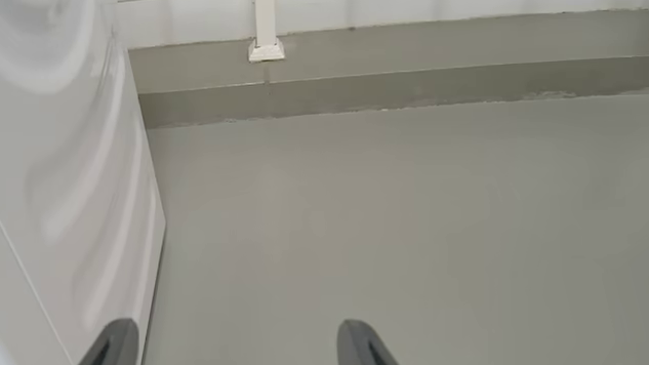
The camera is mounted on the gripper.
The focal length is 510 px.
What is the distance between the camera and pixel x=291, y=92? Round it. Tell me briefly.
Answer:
38in or so.
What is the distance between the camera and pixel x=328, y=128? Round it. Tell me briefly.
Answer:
38in or so.
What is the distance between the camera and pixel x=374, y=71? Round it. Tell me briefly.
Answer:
39in or so.
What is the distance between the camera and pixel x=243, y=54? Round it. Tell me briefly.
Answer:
41in or so.
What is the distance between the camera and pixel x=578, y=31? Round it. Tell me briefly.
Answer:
44in or so.
